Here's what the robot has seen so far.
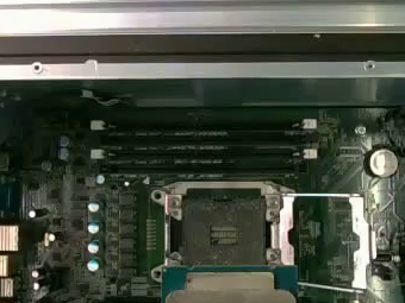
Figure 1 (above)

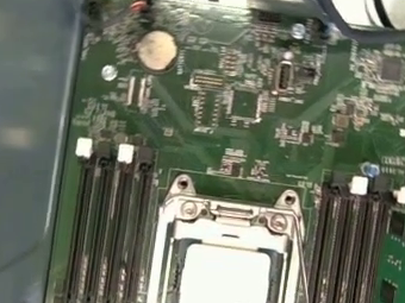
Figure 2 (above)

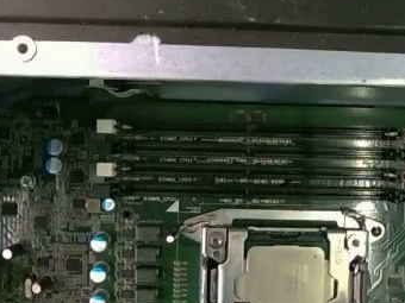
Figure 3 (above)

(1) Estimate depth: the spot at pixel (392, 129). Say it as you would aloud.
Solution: twenty-four centimetres
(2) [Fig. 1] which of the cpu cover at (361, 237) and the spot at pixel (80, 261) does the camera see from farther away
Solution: the spot at pixel (80, 261)
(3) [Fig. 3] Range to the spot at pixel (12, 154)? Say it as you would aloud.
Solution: twenty-three centimetres
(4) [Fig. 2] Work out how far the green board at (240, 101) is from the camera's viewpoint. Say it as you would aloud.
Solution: twenty-five centimetres
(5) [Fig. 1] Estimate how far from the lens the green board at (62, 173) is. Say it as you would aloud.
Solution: thirty-four centimetres
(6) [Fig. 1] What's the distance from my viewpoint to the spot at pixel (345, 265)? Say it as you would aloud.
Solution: thirty-four centimetres
